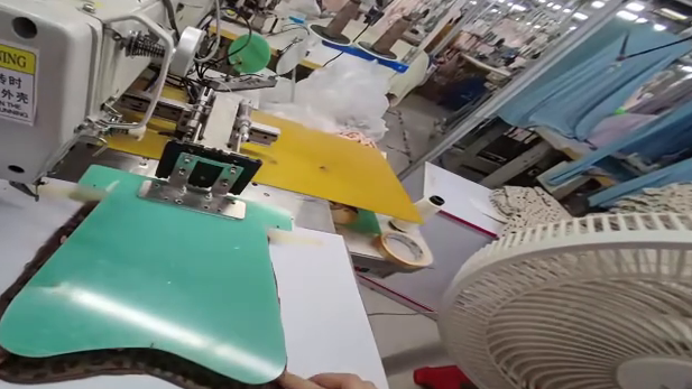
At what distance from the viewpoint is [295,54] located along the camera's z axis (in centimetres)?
78.5

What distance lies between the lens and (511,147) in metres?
4.193

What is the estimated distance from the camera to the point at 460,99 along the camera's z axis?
18.118ft

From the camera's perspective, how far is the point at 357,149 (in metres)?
0.813

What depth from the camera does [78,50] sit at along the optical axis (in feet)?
0.491

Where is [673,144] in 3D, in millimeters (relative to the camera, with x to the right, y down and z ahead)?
(1386, -312, 2100)

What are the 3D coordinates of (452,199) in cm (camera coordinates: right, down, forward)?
(34.5, 1.9, 141.1)

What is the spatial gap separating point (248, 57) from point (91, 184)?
0.494 m

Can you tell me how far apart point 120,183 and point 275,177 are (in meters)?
0.260

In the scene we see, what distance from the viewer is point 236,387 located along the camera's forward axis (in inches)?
10.67

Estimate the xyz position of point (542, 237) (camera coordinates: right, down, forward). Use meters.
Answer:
(0.166, 0.050, 0.390)

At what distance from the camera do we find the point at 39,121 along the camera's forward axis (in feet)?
0.531

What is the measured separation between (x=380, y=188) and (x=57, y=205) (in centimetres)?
53.6

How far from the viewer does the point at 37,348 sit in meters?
0.189

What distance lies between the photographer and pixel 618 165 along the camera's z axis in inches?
83.96

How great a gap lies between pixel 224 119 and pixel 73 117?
251 millimetres

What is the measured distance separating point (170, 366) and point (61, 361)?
79mm

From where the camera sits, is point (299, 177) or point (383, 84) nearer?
point (299, 177)

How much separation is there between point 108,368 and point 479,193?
1503mm
